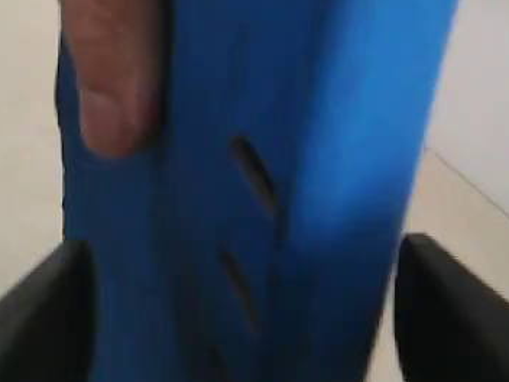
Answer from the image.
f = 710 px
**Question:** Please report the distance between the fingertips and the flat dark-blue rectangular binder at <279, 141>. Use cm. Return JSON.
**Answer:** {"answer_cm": 4.9}

